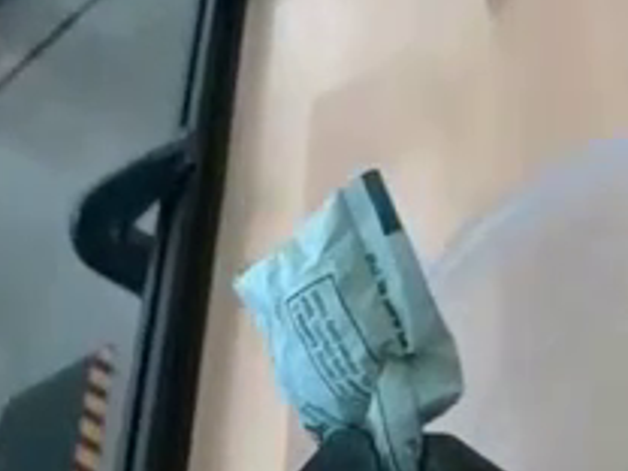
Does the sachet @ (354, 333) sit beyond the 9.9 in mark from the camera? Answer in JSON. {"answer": false}
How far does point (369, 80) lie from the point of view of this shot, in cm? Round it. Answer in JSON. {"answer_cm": 38}
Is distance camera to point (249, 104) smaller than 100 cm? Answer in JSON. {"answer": true}
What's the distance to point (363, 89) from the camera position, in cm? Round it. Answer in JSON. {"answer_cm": 38}
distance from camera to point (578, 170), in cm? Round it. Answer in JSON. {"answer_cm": 17}
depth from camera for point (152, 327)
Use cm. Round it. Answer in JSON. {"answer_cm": 39}
